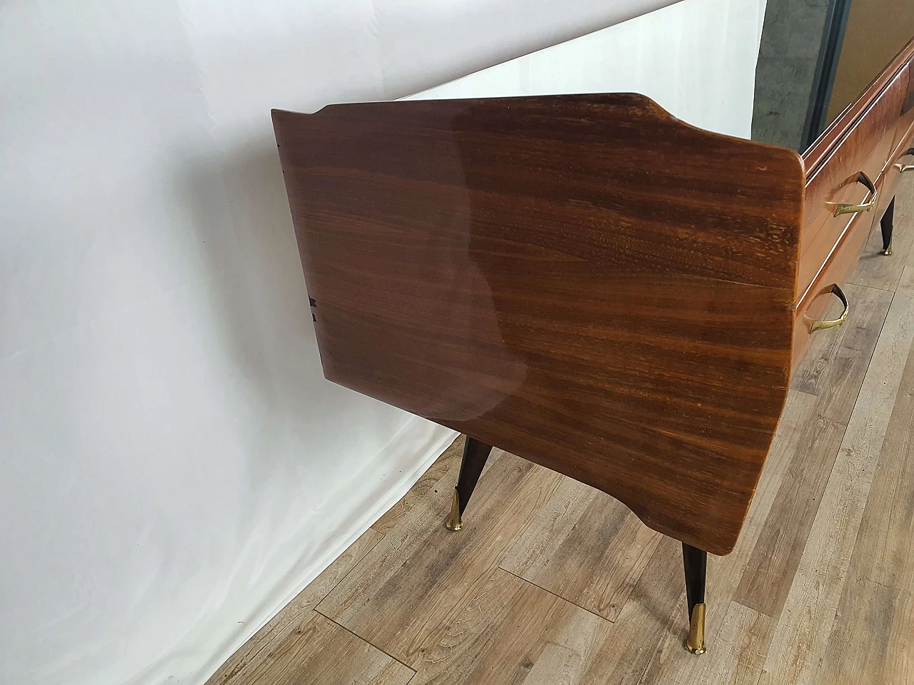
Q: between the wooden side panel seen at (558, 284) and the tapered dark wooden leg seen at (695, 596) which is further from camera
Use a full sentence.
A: Of the pair the wooden side panel seen at (558, 284) and the tapered dark wooden leg seen at (695, 596), the one farther out is the tapered dark wooden leg.
